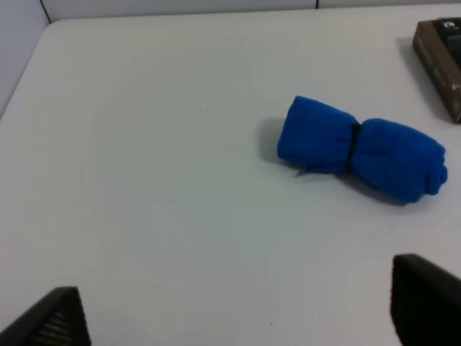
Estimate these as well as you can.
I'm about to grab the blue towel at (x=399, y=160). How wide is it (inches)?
2.3 inches
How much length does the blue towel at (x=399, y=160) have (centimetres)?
15.7 centimetres
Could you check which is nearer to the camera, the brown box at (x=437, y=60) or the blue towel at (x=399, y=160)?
the blue towel
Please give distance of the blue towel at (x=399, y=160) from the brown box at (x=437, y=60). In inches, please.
7.0 inches
